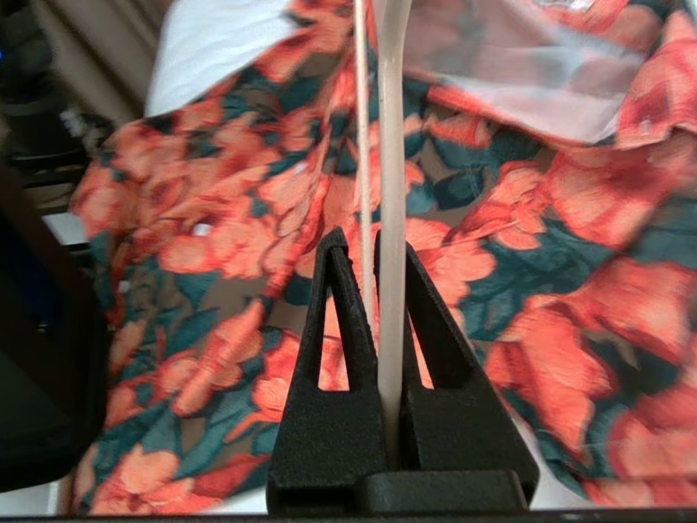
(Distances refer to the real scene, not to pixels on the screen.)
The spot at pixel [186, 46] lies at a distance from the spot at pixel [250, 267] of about 0.456 metres.
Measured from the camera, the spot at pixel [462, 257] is 0.321 metres away.
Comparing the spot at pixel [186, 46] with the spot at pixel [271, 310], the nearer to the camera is the spot at pixel [271, 310].
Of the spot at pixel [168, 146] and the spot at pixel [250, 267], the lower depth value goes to the spot at pixel [250, 267].
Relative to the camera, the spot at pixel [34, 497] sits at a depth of 0.354 metres.
